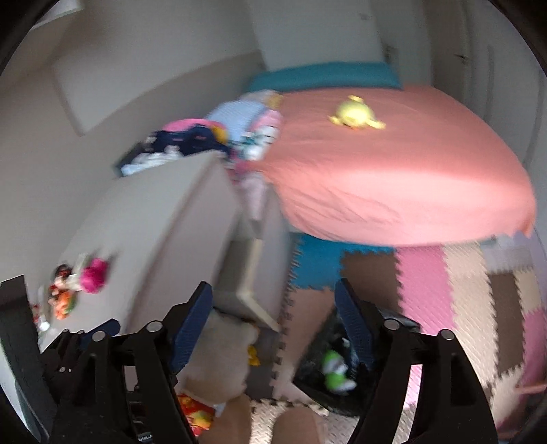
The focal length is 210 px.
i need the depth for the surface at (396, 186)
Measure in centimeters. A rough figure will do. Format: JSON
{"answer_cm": 70}

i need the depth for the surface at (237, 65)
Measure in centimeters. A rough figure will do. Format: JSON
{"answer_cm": 143}

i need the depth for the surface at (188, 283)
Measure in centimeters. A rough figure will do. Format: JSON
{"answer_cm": 35}

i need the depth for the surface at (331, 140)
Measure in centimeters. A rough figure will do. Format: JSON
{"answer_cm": 87}

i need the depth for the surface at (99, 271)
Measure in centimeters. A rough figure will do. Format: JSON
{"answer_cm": 26}

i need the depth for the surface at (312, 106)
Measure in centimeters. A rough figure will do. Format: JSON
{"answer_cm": 119}

